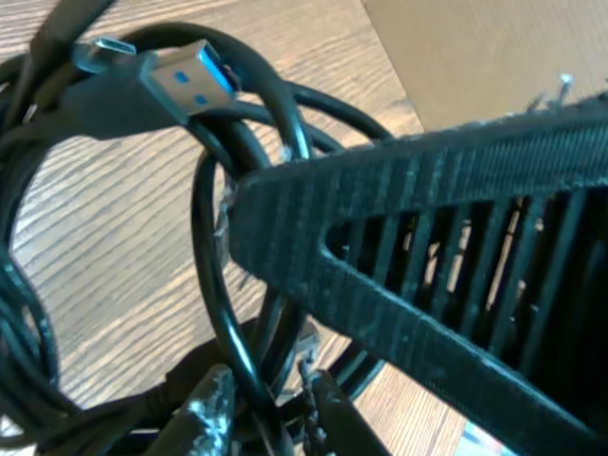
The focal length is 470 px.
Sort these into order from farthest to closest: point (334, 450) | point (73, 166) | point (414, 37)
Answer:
1. point (414, 37)
2. point (73, 166)
3. point (334, 450)

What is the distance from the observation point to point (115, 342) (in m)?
0.353

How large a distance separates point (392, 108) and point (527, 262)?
69.1 centimetres

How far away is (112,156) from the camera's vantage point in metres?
0.382

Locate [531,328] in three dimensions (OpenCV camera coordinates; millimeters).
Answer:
(34, 15, 72)

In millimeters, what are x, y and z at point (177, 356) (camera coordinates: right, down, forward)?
(-105, 107, 387)

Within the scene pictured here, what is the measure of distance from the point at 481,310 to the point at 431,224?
1.6 centimetres

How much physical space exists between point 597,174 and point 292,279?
44 millimetres

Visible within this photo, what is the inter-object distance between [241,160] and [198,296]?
0.336 m

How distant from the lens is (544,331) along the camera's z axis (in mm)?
74

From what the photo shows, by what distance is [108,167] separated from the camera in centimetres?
37.8

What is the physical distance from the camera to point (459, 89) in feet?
2.392

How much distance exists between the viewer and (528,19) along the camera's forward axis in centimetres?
63.5

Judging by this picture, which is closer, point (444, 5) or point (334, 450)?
point (334, 450)

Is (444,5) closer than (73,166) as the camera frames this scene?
No

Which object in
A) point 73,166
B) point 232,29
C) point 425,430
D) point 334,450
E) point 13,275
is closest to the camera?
point 334,450

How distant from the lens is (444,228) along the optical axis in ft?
0.238

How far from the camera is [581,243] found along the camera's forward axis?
0.071m

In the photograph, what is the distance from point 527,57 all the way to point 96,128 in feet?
2.279

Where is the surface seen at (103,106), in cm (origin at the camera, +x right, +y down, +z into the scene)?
(-4.0, -2.4, 9.2)

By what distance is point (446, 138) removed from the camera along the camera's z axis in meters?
0.068

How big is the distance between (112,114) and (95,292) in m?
0.292

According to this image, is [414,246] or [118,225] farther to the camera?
[118,225]
